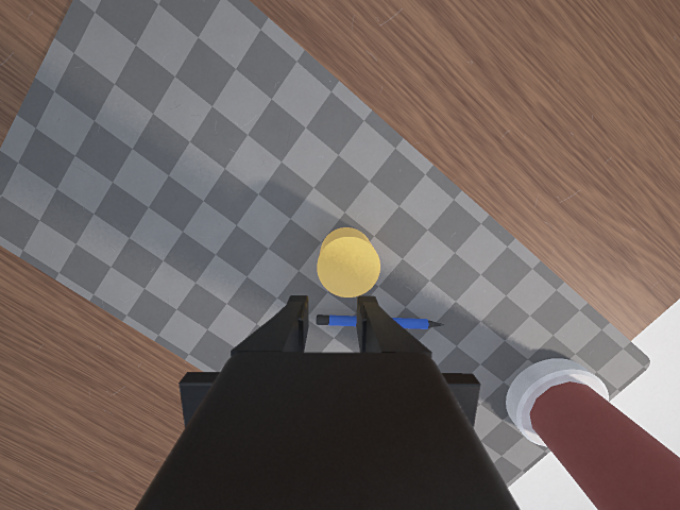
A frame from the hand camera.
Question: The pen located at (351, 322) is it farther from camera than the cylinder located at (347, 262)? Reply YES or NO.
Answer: YES

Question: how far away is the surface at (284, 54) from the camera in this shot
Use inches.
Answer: 8.3

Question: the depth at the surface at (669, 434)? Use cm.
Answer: 115.8

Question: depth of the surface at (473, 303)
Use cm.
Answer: 26.0

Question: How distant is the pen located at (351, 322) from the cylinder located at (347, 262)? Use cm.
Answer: 7.7

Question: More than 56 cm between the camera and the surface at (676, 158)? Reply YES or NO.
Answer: NO

